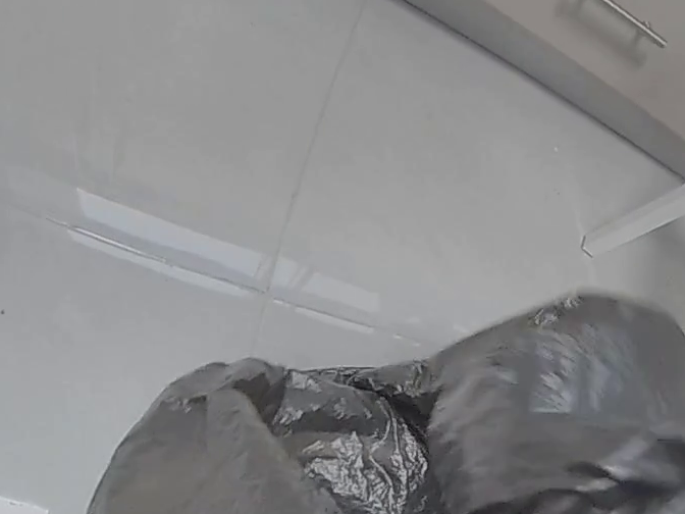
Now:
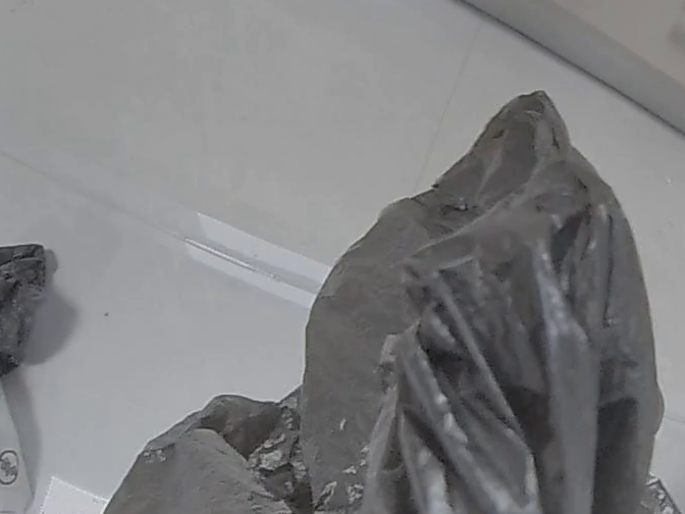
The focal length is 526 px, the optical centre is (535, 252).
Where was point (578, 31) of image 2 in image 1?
[466, 2]
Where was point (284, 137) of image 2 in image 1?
[170, 116]
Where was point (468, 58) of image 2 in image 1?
[355, 29]
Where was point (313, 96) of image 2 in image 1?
[198, 73]
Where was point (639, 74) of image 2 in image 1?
[526, 45]
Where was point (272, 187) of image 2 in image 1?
[160, 169]
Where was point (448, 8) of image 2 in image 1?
out of view
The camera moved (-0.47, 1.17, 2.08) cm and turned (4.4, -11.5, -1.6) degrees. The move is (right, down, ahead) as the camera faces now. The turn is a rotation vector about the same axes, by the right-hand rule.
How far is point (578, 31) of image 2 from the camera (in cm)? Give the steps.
Match in image 1: (466, 2)
Lens distortion: too large to triangulate
Depth ≈ 68.9 cm
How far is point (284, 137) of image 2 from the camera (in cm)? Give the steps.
Match in image 1: (170, 116)
Lens distortion: too large to triangulate
Depth ≈ 48.8 cm
